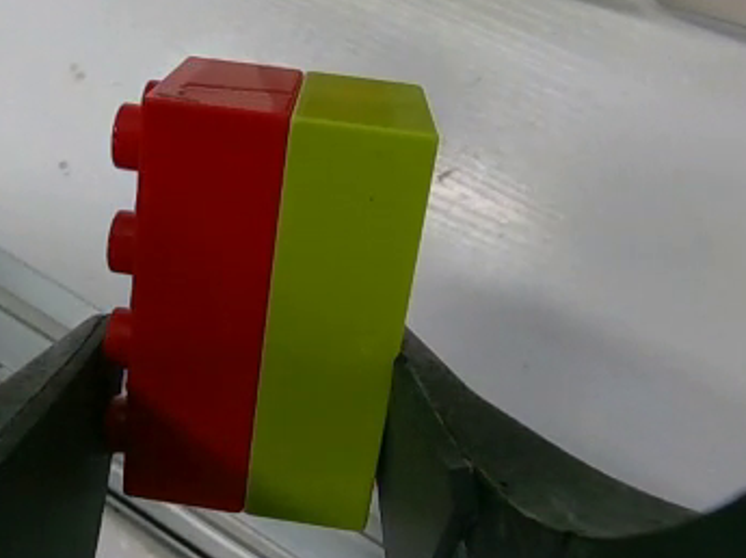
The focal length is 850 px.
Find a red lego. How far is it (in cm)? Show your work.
Position in the image: (202, 143)
Edge pixels: (114, 271), (266, 291)
Span in pixels = √((266 - 114)² + (291 - 271)²) = 153 px
Physical span ≈ 2.2 cm
Depth = focal length · physical span / span in pixels = 850 · 2.2 / 153 = 12.2 cm
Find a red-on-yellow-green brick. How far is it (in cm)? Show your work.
Position in the image: (360, 150)
Edge pixels: (272, 290), (404, 310)
Span in pixels = √((404 - 272)² + (310 - 290)²) = 134 px
Physical span ≈ 1.8 cm
Depth = focal length · physical span / span in pixels = 850 · 1.8 / 134 = 11.4 cm
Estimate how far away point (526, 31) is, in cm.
30.4
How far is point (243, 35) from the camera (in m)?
0.341
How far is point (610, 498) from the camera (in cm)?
7.3
